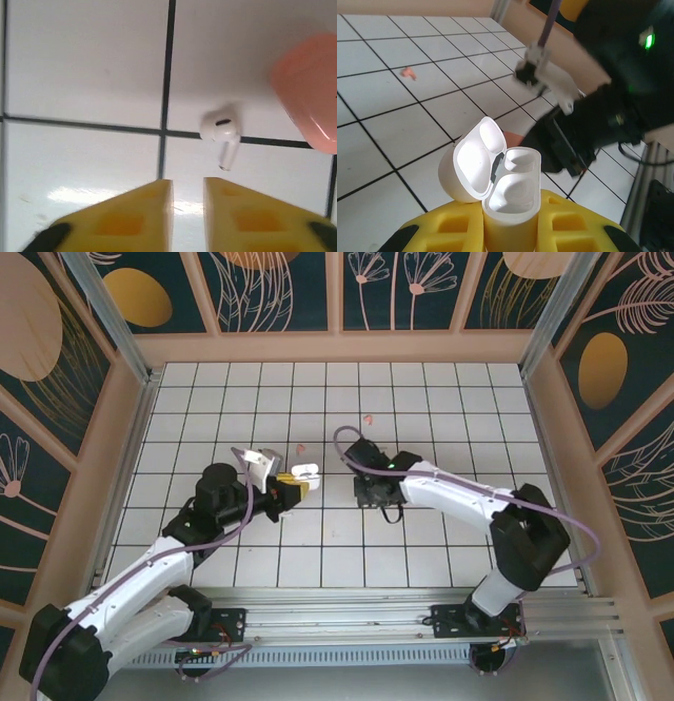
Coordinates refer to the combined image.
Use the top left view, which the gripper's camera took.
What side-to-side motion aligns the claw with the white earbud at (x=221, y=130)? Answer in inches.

Should be 0.8in right.

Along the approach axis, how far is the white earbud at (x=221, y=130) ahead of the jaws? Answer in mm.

About 65mm, forward only.

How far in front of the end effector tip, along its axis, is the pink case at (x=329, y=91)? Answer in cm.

Still 5.7cm.

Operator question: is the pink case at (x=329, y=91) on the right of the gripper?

yes

